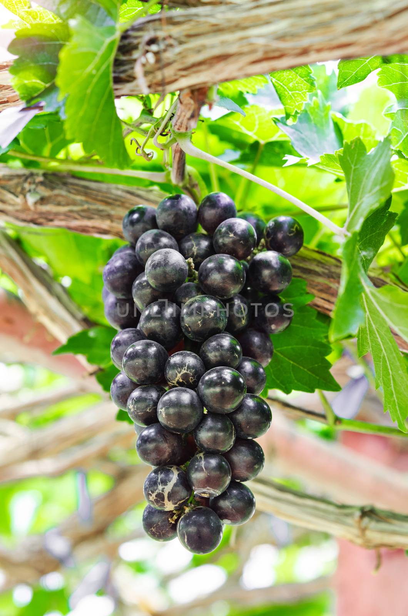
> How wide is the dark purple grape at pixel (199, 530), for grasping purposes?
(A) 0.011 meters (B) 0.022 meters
(B)
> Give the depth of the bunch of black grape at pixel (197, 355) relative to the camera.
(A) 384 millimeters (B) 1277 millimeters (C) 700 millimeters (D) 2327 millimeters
(A)
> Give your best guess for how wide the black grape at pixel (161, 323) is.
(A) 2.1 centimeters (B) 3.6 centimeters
(A)
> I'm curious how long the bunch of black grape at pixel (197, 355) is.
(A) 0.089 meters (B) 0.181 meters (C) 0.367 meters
(B)
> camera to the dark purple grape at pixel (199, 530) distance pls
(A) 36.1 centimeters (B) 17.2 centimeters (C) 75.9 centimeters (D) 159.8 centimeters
(A)
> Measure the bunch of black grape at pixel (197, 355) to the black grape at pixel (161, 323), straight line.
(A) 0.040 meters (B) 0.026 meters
(B)
